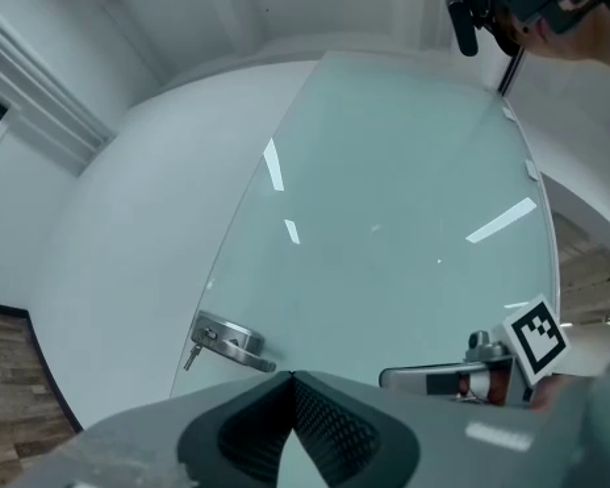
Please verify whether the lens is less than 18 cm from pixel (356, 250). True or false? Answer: false
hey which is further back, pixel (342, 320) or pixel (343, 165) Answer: pixel (343, 165)
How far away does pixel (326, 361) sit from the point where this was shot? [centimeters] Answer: roughly 35 cm
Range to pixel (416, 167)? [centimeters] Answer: roughly 49 cm
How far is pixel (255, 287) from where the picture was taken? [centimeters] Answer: roughly 42 cm
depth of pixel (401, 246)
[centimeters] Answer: roughly 42 cm
